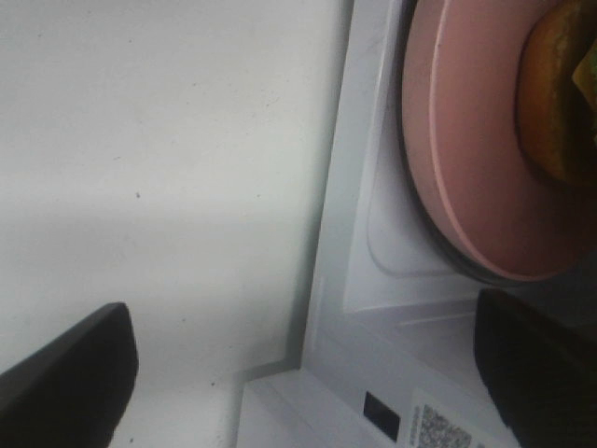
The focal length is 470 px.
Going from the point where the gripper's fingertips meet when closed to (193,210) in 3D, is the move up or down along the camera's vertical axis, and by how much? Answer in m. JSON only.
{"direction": "up", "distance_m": 0.037}

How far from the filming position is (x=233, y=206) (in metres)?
0.228

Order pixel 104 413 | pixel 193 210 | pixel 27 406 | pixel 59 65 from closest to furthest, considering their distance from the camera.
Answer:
pixel 27 406
pixel 104 413
pixel 59 65
pixel 193 210

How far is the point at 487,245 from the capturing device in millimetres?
248

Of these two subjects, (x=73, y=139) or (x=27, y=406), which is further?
(x=73, y=139)

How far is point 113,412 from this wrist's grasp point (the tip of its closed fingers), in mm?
48

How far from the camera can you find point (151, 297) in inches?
8.50

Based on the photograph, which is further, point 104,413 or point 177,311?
point 177,311

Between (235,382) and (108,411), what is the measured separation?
158mm

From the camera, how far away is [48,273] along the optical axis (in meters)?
0.190

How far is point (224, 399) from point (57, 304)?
10.3 centimetres

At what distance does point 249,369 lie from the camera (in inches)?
10.03

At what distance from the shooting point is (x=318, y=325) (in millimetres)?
238

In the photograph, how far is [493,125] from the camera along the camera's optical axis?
0.248m

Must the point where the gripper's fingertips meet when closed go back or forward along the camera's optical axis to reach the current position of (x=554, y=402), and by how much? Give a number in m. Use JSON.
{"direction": "back", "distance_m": 0.026}

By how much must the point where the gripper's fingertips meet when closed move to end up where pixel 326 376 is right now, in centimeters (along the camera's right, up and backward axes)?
(0.8, -4.4, -11.4)

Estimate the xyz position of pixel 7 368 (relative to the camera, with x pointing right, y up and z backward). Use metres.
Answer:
(-0.117, -0.065, -0.189)

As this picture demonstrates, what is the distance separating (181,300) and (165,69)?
0.106 metres

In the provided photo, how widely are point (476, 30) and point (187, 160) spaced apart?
5.92 inches

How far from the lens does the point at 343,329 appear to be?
222mm

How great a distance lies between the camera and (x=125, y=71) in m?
0.191

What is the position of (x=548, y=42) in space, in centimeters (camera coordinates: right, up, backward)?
(12.2, 8.0, -23.0)

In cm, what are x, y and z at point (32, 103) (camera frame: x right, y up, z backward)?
(-9.9, 3.9, -17.6)

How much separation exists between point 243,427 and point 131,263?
9.5cm

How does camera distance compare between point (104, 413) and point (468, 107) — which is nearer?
point (104, 413)

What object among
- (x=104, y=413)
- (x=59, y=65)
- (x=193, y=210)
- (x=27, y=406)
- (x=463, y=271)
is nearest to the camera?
(x=27, y=406)

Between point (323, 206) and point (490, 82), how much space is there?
0.107 m
